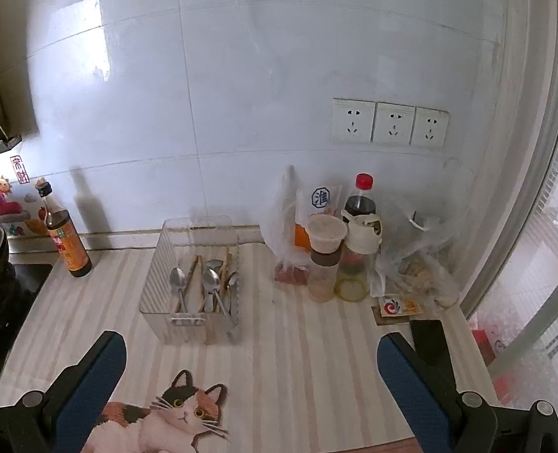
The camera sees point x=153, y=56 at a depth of 17.2 inches.
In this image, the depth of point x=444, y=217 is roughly 27.2 inches.
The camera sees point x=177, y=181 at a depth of 23.4 inches.
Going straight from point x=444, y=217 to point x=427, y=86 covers 13.3 inches.
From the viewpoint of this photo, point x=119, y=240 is 26.0 inches away.
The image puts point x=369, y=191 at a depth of 20.8 inches.
